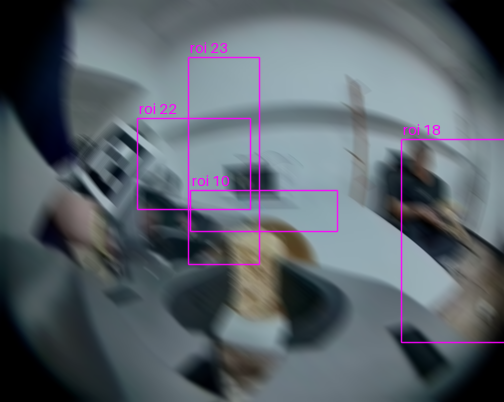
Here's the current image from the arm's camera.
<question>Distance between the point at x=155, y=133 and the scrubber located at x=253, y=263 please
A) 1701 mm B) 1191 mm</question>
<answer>A) 1701 mm</answer>
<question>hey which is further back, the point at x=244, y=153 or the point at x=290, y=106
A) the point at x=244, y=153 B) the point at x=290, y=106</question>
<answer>A) the point at x=244, y=153</answer>
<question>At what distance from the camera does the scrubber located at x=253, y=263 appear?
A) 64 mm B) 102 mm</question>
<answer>B) 102 mm</answer>
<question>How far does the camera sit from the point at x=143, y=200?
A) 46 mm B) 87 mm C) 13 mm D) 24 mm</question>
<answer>B) 87 mm</answer>
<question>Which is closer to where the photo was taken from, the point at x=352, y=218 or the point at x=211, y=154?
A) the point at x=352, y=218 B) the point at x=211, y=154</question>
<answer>A) the point at x=352, y=218</answer>
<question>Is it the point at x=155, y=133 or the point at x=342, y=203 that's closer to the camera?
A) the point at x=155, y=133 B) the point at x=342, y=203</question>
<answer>B) the point at x=342, y=203</answer>
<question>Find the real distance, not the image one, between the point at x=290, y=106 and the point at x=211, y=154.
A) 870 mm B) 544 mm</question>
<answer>A) 870 mm</answer>
